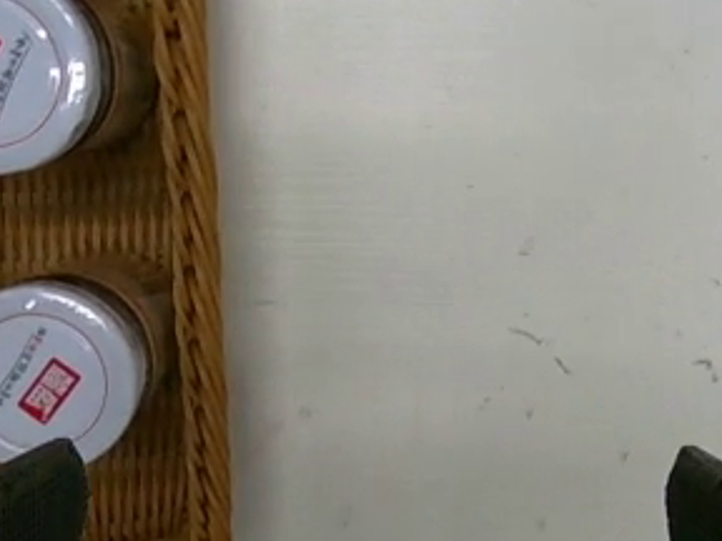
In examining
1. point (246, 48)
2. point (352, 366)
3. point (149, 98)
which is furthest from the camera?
point (352, 366)

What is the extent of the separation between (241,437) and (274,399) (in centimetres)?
2.2

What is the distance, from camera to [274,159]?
1.344ft

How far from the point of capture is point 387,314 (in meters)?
0.425

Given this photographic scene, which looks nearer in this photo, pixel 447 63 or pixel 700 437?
pixel 447 63

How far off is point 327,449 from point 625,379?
138mm

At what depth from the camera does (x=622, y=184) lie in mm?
421

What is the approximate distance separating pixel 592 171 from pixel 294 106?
128 millimetres

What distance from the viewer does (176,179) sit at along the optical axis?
13.71 inches

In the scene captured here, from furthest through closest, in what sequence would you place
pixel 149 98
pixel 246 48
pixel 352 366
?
pixel 352 366
pixel 246 48
pixel 149 98

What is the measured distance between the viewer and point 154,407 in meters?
0.416

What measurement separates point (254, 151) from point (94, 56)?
11.5cm

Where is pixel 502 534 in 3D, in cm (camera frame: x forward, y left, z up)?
(44.8, -6.6, -12.4)

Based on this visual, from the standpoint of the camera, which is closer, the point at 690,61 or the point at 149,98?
the point at 149,98

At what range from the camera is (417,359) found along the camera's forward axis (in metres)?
0.430

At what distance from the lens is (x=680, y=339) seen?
43.6 cm

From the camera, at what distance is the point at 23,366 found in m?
0.314

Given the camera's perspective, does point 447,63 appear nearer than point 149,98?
No

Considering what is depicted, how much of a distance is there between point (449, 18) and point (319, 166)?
7.9 cm

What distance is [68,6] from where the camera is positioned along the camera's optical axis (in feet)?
0.971

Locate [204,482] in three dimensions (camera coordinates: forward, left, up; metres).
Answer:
(0.372, 0.059, -0.081)

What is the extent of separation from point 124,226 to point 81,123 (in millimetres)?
109

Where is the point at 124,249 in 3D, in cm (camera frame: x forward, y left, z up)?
(40.7, 9.6, 0.8)
